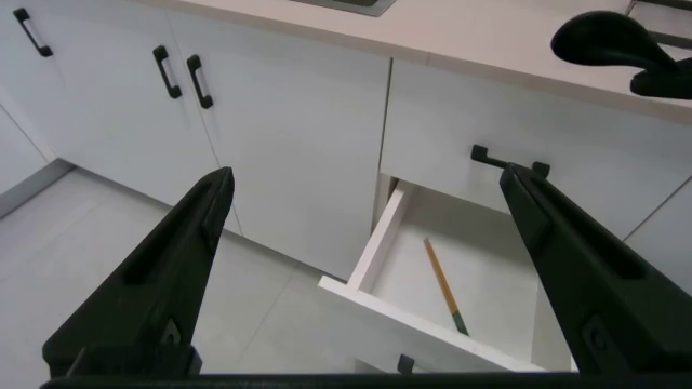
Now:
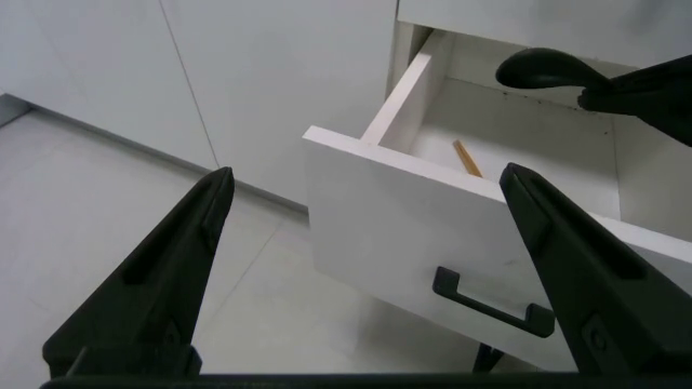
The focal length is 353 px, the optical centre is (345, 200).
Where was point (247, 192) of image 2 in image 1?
[262, 247]
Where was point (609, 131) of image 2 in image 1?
hidden
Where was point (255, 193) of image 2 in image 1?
[269, 249]
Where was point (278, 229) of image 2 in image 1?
[289, 281]
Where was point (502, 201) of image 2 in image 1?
[433, 338]
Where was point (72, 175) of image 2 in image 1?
[116, 230]
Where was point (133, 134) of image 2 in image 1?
[169, 200]
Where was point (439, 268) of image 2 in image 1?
[402, 355]
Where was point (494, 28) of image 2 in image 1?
[445, 188]
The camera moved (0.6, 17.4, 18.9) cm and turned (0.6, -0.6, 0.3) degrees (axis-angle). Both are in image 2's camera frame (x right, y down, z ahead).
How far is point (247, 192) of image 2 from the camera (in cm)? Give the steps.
Match in image 1: (262, 247)
Lens distortion: small
With the camera's turn undone = (262, 247) rotated by (-0.6, 0.6, -0.3) degrees = (266, 251)
Shift in y = 251 - 192 = 59 px
Pixels from centre = 251 - 200 = 51 px
Depth = (focal length * move down - pixels from centre * move ahead) / shift = (353 * 17.4 - 51 * 18.9) / 59 = (6142.2 - 963.9) / 59 = 5178.3 / 59 = 87.8 cm
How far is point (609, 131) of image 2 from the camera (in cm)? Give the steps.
Match in image 1: hidden, so can't triangulate
Depth: about 55.1 cm
